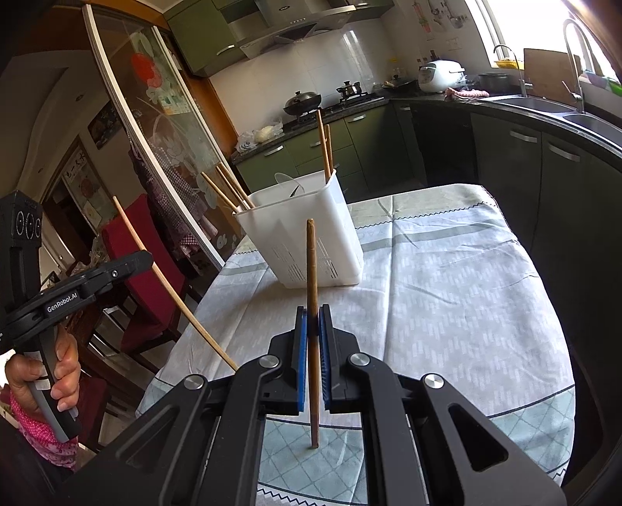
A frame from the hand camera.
The distance from the camera to the point at (466, 124) is 77.7 centimeters.
The distance between the lens and the point at (400, 430) is 4.7 centimeters.
From where the picture was taken, the point at (198, 276) is about 214.7 centimeters away.
Seen from the camera, of the point at (414, 337) and the point at (191, 136) the further one is the point at (191, 136).
The depth of the point at (326, 151) is 25.7 centimeters.
From the lens, the point at (458, 351) is about 20.2 centimeters away.
A straight line from the point at (466, 124) to the point at (400, 430) would be 115.8 centimeters long.
A straight line from the point at (326, 151) to the point at (414, 337) would be 23.3 centimeters long.
